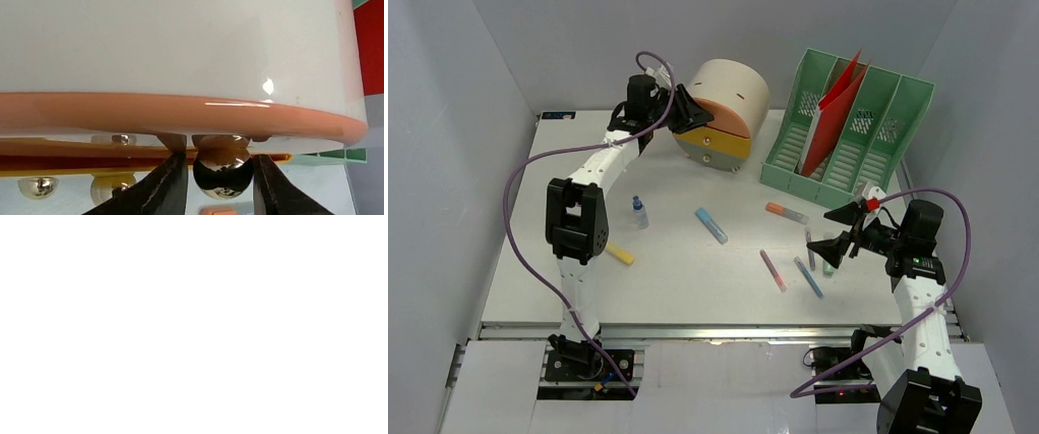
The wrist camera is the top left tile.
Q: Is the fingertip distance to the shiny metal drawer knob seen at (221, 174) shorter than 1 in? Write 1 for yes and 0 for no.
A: 1
